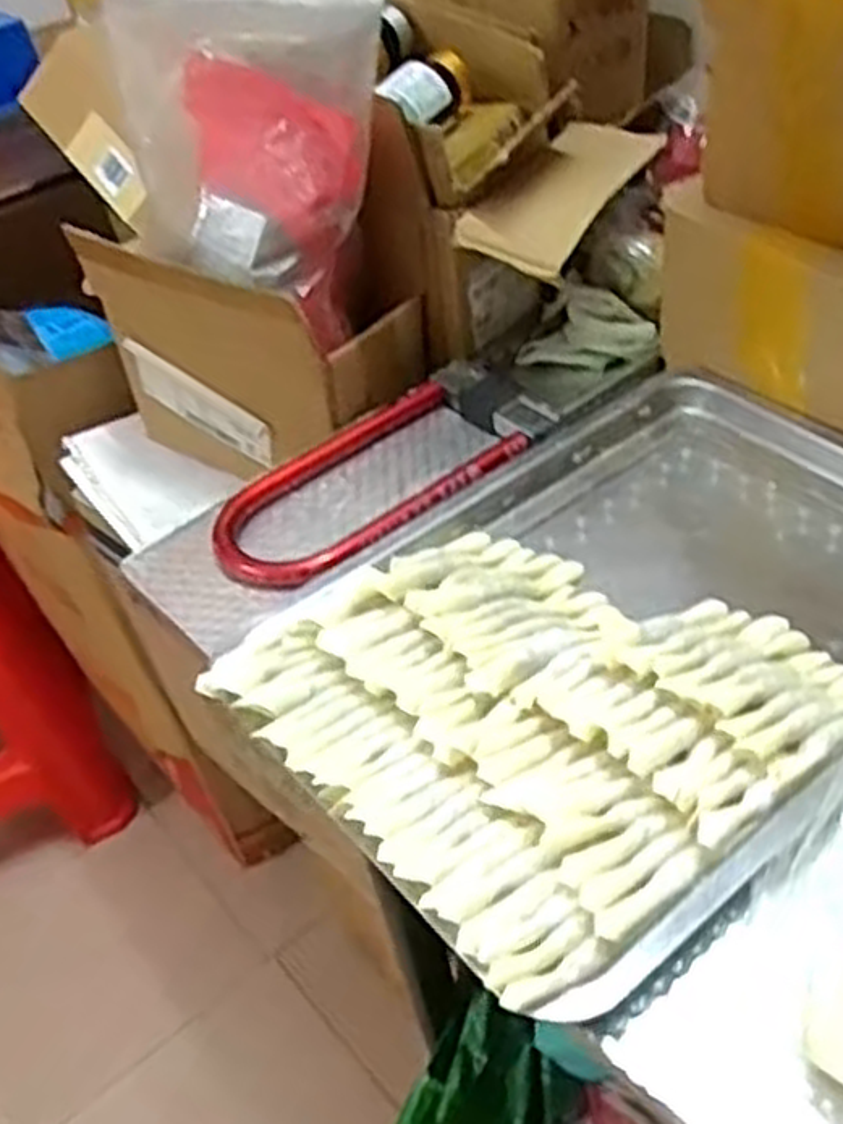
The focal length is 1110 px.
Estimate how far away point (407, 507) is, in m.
0.723
